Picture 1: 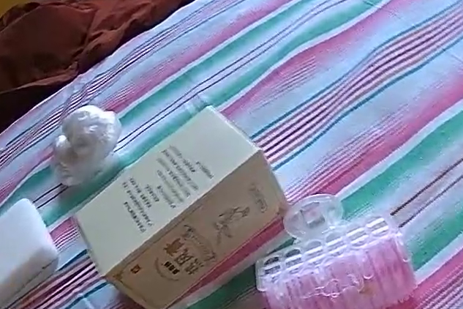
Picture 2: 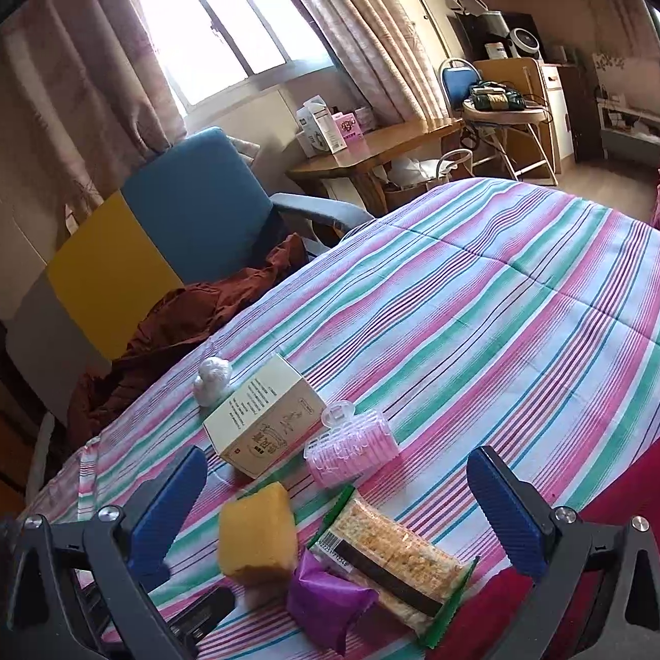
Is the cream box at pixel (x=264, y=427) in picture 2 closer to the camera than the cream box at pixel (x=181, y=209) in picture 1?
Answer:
no
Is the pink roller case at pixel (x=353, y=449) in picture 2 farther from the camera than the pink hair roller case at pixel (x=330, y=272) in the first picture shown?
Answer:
yes
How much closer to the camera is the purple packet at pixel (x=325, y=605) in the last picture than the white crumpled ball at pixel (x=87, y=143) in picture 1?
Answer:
6.6 inches
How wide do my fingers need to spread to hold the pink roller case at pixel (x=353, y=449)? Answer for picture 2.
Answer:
2.5 inches
